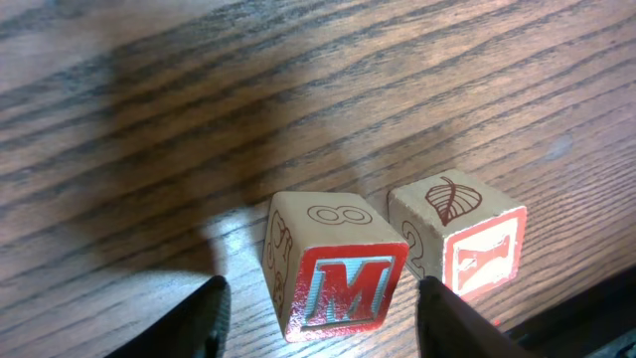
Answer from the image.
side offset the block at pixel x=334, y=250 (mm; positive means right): +5
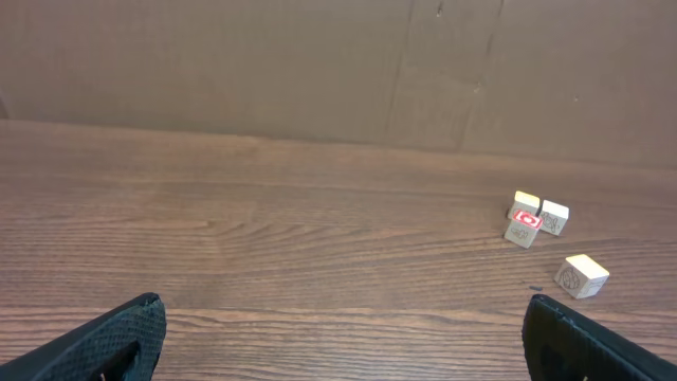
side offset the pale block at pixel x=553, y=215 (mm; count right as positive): +271
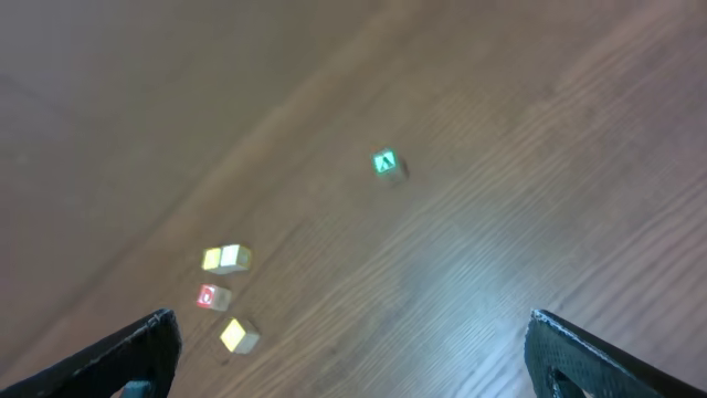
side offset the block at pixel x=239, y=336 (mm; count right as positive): -140
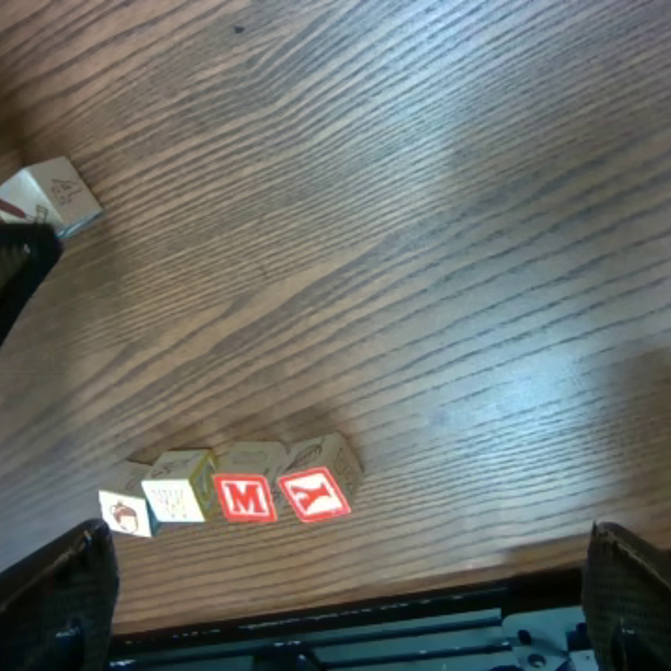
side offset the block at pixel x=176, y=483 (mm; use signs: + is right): -93
